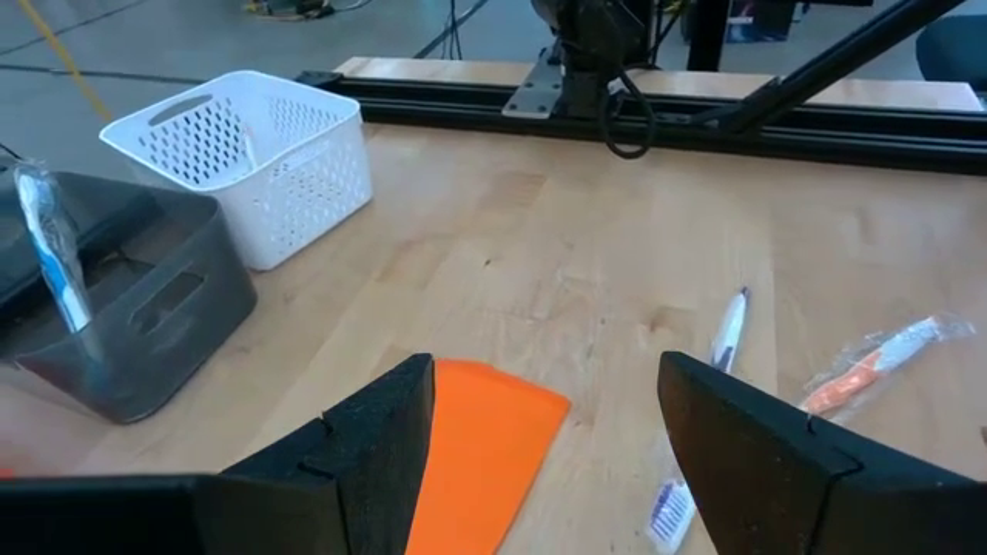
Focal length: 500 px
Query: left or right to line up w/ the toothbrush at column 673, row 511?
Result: Right.
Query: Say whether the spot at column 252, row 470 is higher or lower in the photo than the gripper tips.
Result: Lower.
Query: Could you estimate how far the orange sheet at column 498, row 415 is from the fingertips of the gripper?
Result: Roughly 7.2in.
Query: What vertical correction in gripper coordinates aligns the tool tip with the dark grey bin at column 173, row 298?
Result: Down by 2.1in.
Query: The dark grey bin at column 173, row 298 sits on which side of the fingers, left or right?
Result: Left.
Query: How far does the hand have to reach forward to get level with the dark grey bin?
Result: Roughly 7.0in.
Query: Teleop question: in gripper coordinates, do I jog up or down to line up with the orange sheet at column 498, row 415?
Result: Down.
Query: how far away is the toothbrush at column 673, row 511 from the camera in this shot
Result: Roughly 9.4in.
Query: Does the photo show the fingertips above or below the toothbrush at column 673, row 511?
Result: Above.
